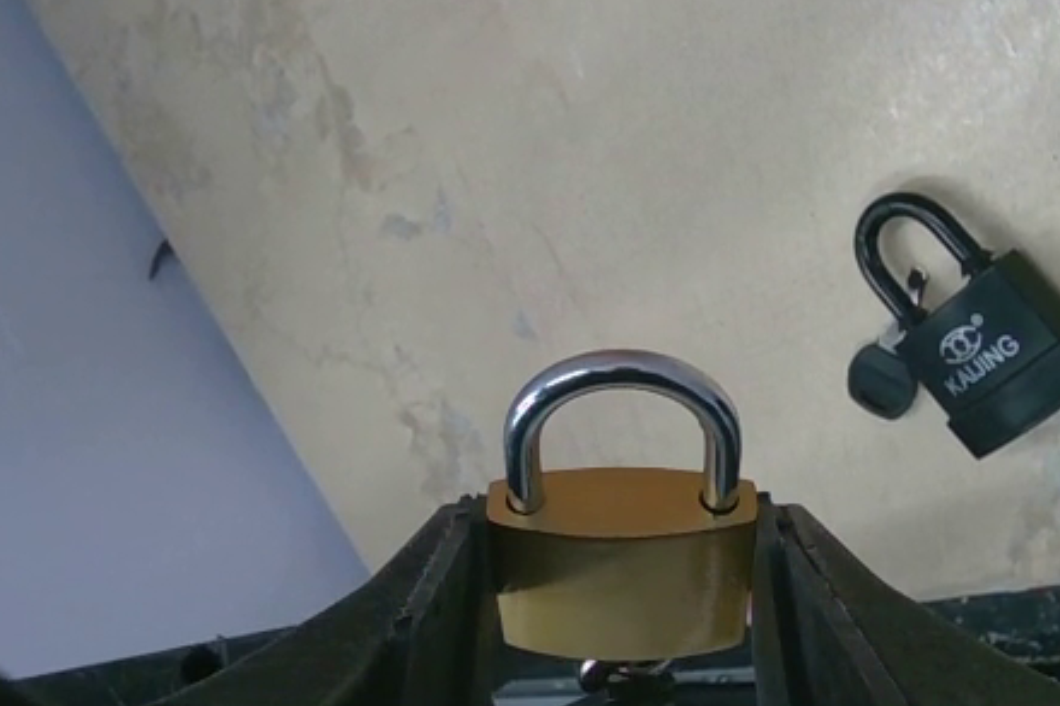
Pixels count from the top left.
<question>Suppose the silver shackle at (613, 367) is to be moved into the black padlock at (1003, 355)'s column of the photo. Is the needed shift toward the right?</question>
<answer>yes</answer>
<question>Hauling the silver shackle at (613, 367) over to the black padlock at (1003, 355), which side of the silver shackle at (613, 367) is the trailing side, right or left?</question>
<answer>left</answer>
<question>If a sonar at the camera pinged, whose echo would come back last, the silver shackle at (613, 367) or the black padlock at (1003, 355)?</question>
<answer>the black padlock</answer>
